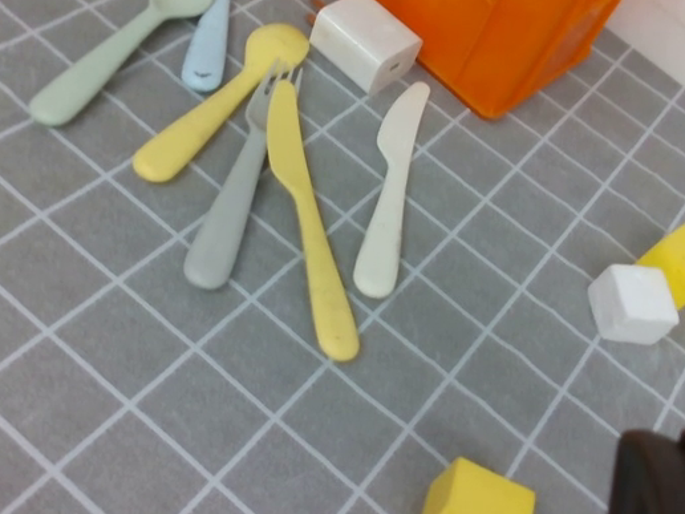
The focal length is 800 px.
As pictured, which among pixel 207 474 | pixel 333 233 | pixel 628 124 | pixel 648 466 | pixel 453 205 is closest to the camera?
pixel 648 466

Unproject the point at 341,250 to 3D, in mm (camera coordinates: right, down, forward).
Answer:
(0, -4, 426)

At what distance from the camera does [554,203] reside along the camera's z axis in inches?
19.63

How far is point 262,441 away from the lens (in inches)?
13.87

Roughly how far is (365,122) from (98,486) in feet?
0.87

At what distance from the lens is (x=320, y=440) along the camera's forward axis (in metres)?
0.36

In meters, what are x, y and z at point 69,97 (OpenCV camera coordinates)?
(-0.140, -0.082, 0.419)

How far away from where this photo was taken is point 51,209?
0.39 metres

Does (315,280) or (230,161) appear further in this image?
(230,161)

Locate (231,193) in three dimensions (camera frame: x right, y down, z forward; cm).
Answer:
(-5.7, -3.3, 41.5)

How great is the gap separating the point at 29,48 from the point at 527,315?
306 millimetres

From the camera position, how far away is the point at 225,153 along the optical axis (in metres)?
0.44

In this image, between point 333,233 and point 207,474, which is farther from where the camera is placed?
point 333,233

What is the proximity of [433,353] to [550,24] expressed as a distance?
0.21m

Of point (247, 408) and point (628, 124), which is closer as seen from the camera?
point (247, 408)

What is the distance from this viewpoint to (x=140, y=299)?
1.230 ft

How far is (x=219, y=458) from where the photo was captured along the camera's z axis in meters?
0.34

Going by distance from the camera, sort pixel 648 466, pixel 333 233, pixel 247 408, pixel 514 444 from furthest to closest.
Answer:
pixel 333 233 → pixel 514 444 → pixel 247 408 → pixel 648 466

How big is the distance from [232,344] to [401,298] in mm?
95

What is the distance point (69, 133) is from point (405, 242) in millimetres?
185

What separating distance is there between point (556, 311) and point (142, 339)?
226 mm

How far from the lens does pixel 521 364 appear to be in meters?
0.42

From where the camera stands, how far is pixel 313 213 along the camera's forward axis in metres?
0.42
